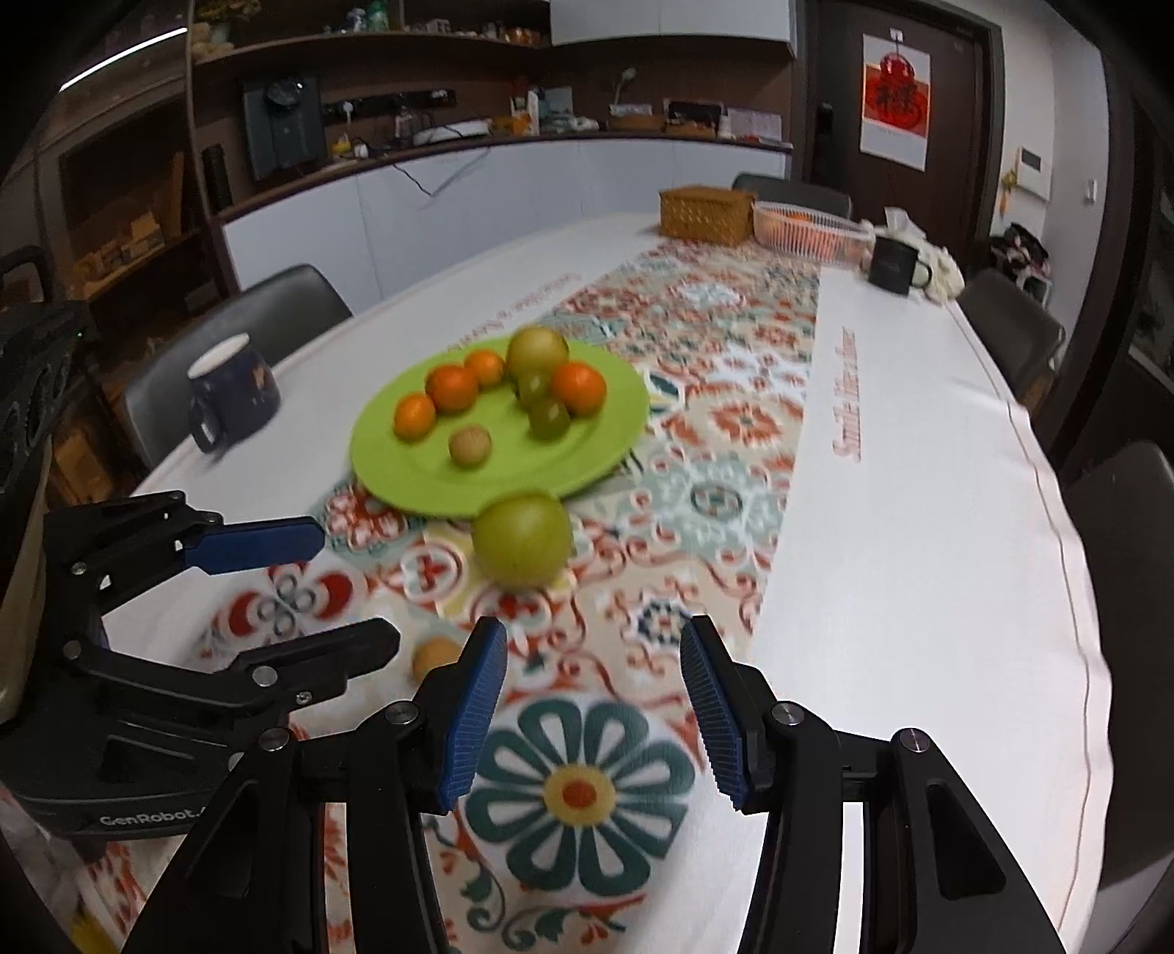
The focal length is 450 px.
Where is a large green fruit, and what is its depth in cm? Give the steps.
Pixel: (522, 539)
Endpoints: (473, 550), (572, 536)
Size in pixels = √((572 − 473)² + (550 − 536)²) = 100 px
Actual size ≈ 4.8 cm
Distance from the camera = focal length × actual size / size in pixels = 450 × 4.8 / 100 = 21.6 cm
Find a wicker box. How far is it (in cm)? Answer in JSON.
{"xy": [705, 214], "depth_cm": 69.8}
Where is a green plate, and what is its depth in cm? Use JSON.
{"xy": [616, 434], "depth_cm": 28.8}
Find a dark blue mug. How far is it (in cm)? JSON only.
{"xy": [232, 388], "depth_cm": 31.2}
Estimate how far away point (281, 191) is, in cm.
65.6
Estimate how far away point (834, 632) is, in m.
0.202
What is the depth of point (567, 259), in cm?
65.3
